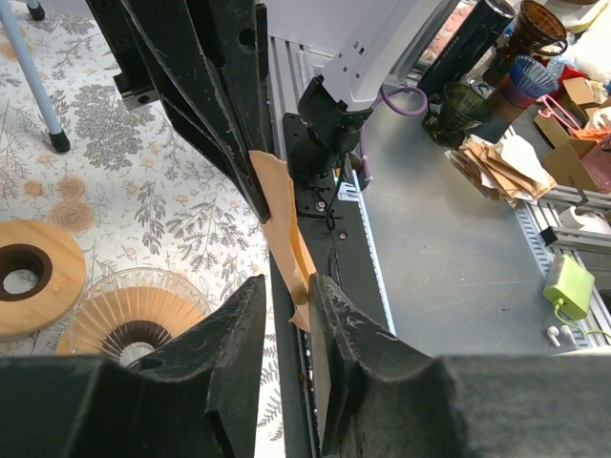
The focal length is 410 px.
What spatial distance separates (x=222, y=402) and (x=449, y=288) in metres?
0.605

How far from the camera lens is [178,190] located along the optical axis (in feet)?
1.746

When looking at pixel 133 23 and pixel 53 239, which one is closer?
pixel 133 23

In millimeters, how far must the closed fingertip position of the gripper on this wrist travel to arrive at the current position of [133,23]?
115

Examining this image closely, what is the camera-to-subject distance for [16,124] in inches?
19.46

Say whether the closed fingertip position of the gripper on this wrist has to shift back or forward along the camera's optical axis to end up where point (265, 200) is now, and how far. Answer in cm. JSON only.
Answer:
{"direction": "forward", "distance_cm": 4.2}

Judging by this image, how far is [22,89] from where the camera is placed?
0.523 metres

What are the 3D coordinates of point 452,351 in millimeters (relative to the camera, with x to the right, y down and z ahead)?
(199, 166, 558)

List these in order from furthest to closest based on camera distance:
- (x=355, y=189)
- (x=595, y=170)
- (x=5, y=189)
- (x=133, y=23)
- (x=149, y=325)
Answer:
(x=595, y=170), (x=355, y=189), (x=5, y=189), (x=149, y=325), (x=133, y=23)

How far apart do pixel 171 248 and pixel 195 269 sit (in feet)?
0.126

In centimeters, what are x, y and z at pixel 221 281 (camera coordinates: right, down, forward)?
(-10.1, 6.3, 48.7)

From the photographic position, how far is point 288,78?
74.5 centimetres

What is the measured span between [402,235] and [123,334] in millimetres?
436

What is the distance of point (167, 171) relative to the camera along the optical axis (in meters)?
0.542

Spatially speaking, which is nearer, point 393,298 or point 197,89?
point 197,89

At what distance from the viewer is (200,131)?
0.199 m

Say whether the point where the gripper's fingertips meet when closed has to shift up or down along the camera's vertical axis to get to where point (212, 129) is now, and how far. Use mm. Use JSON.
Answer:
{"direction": "up", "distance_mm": 62}

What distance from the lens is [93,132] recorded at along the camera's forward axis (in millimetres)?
530

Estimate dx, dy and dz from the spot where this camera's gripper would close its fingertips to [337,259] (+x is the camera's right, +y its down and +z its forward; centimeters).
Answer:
(5.0, 2.1, 41.7)

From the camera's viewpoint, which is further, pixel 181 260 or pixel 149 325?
pixel 181 260

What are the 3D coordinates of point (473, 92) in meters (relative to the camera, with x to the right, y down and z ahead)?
(0.319, -0.261, 0.791)

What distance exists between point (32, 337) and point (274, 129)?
44.1 cm

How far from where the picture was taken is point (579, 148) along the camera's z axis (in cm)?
255.3

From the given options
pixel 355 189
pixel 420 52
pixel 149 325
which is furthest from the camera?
pixel 420 52

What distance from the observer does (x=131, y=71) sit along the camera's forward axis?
0.653 feet

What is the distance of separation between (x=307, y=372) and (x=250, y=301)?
388 mm

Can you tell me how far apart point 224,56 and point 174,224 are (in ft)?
1.219
